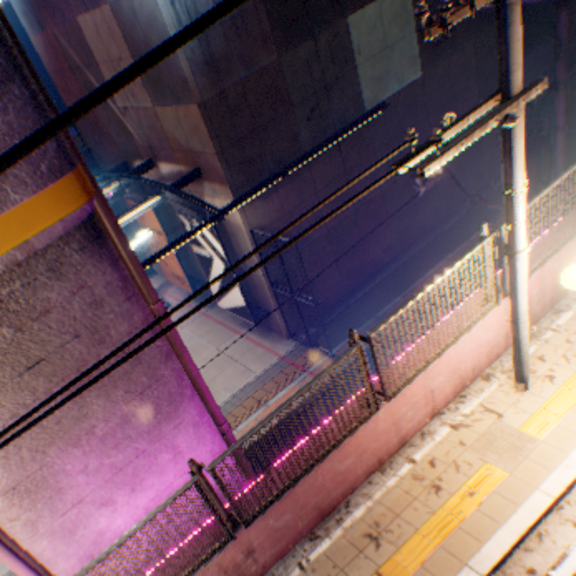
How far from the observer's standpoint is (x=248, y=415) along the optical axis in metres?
18.1

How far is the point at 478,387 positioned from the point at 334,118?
13.8 meters

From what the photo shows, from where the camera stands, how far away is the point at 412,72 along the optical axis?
21.8m

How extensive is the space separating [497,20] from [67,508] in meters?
7.12

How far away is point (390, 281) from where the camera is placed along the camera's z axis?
73.4 feet

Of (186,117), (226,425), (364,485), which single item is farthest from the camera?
(186,117)

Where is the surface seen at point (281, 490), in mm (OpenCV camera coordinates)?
(-87, 2524, 6257)

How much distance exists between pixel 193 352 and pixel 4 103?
1798 cm

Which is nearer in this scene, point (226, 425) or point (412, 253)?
point (226, 425)

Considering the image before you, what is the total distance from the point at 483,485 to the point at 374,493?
142cm

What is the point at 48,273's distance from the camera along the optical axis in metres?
5.60

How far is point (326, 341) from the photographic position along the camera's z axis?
66.8 ft

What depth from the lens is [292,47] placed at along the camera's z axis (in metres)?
18.2

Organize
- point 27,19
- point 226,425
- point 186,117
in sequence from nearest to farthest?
point 226,425
point 186,117
point 27,19

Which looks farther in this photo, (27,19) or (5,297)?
(27,19)

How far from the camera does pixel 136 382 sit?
21.5 ft

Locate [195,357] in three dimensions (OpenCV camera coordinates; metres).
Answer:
(-3.98, 3.05, 22.02)

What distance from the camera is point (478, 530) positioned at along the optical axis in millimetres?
6327

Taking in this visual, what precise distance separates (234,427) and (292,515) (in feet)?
38.0

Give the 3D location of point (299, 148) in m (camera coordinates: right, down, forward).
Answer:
(0.29, -4.52, 19.32)

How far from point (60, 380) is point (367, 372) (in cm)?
372

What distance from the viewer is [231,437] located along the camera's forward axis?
885 centimetres

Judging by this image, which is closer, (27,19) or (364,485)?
(364,485)
